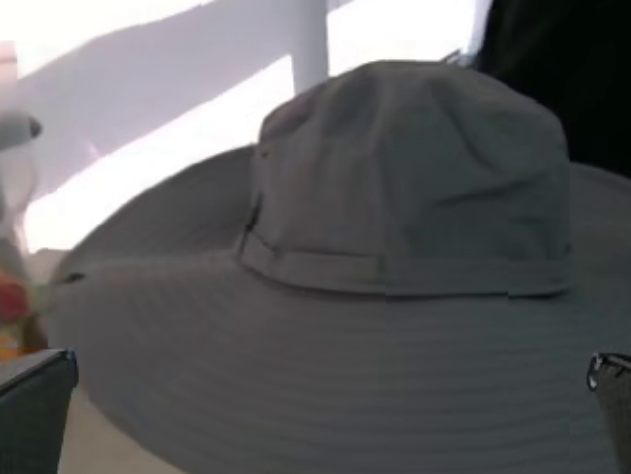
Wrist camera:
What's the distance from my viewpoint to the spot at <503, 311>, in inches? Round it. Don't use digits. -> ten inches
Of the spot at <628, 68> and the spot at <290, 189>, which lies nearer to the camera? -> the spot at <290, 189>
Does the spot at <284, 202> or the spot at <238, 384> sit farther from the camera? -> the spot at <284, 202>
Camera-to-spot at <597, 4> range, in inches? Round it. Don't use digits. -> thirty-seven inches
